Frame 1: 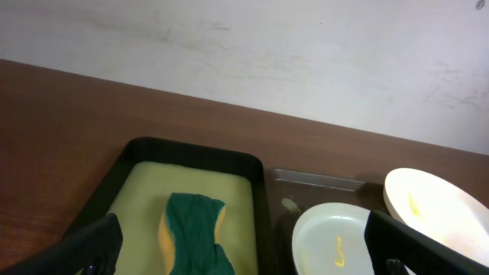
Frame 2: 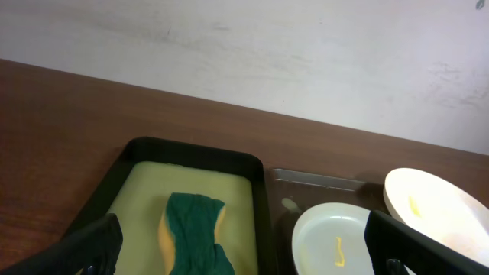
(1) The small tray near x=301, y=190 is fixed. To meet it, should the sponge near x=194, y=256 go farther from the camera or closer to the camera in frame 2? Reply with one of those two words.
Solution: farther
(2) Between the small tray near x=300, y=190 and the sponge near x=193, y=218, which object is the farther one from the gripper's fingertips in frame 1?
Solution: the small tray
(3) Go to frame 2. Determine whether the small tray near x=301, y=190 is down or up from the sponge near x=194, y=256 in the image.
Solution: up
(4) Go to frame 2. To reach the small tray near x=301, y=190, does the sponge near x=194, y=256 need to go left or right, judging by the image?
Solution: right
